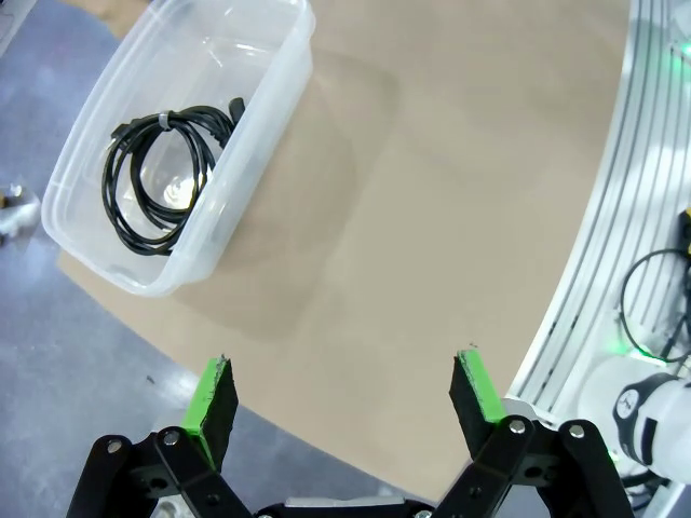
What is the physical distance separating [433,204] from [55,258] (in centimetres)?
187.3

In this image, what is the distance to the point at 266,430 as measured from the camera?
1.319m

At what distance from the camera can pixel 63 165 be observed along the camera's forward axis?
342 mm

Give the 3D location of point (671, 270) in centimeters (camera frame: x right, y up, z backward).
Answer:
(53.6, -0.7, -48.4)

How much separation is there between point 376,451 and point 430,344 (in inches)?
5.08

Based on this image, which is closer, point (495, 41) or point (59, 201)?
point (59, 201)

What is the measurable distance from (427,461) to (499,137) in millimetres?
362

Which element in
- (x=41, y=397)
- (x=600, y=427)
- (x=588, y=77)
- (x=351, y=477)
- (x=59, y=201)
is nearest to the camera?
(x=59, y=201)

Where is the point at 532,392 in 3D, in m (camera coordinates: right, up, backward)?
(0.274, -0.185, -0.508)

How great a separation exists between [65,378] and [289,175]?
1.766 m

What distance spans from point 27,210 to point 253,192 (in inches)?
77.97

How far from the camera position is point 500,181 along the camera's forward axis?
393mm

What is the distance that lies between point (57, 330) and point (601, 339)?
203.5cm

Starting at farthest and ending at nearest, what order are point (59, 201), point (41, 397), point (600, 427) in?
point (41, 397), point (600, 427), point (59, 201)

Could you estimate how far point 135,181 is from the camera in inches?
16.01

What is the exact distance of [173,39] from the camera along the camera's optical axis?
396 mm

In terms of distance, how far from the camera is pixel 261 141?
36.9 cm

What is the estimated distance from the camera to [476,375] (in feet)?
0.394

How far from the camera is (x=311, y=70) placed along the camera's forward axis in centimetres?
42.0

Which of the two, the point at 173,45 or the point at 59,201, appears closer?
the point at 59,201

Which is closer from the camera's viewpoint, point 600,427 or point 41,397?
point 600,427

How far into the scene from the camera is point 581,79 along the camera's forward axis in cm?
38.8

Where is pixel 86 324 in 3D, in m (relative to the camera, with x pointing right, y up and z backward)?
(-1.155, -0.261, -1.474)
